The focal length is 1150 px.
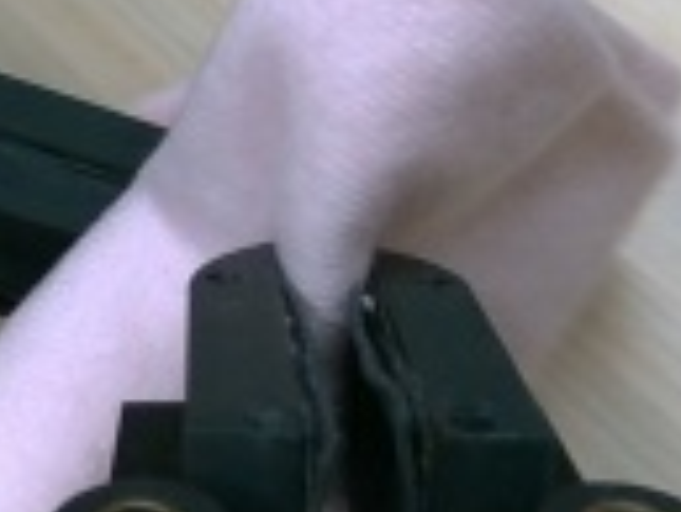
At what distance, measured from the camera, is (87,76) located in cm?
17.4

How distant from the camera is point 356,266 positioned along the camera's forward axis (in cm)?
9.2

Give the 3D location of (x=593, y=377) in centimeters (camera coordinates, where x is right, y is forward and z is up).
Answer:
(3.1, 14.5, -1.5)

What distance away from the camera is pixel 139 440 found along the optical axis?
0.081m

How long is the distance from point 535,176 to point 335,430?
0.029 metres

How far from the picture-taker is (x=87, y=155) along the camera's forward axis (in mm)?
128

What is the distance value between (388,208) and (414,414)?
0.021 m

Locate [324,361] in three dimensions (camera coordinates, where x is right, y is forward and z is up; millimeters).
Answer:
(-1, 92, -8)

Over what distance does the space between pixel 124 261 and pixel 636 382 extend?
7.3 centimetres

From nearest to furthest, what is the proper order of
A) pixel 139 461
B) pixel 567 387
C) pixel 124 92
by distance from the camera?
pixel 139 461
pixel 567 387
pixel 124 92

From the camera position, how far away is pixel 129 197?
0.101 m

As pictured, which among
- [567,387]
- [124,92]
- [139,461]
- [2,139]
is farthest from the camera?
[124,92]

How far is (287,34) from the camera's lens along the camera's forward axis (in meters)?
0.092

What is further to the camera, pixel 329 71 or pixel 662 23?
pixel 662 23

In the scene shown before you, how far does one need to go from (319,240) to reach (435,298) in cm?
1.1

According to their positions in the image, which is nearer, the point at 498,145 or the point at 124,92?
the point at 498,145

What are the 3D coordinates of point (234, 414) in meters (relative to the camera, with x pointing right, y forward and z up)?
(-0.007, 0.073, -0.010)

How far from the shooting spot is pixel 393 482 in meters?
0.075

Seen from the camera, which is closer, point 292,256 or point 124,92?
point 292,256

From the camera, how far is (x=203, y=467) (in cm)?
7.2

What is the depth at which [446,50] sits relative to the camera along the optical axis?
8.7cm

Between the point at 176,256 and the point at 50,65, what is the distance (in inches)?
3.53

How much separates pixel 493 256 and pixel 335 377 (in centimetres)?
2.2
